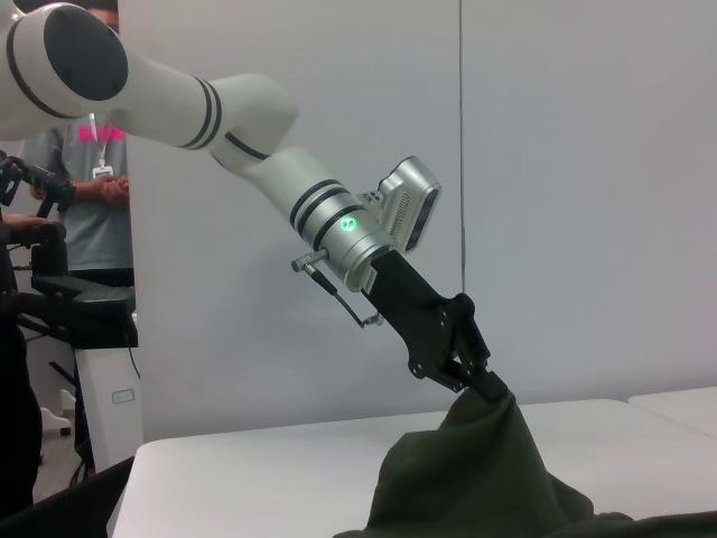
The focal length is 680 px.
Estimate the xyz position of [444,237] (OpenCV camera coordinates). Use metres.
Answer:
(0.100, -0.044, 0.860)

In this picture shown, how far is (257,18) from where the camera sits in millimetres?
795

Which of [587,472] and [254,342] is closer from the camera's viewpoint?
[587,472]

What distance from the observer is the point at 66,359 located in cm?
169.2

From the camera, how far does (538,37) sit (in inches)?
33.81

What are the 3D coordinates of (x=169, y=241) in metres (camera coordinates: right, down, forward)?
(-0.229, -0.035, 0.800)

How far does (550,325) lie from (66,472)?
2.37 metres

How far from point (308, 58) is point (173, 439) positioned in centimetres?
46.8

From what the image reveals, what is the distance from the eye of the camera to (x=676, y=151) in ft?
2.96

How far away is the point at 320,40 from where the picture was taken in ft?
2.66

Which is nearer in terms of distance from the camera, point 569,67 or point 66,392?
point 569,67

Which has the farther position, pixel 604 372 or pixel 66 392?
pixel 66 392

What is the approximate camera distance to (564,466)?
65.4cm

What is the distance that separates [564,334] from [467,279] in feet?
0.50

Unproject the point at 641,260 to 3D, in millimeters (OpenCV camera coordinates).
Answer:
(366, -15, 907)

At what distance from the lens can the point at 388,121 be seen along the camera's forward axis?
2.736ft

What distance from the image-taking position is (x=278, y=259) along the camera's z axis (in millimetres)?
824

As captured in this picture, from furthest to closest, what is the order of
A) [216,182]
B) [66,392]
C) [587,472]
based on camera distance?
1. [66,392]
2. [216,182]
3. [587,472]

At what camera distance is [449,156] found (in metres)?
0.85

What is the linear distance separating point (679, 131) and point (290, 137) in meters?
0.51

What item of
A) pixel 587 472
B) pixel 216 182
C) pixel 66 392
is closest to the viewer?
pixel 587 472

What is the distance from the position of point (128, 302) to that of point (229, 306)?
81.3cm

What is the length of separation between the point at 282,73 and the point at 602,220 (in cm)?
44.9
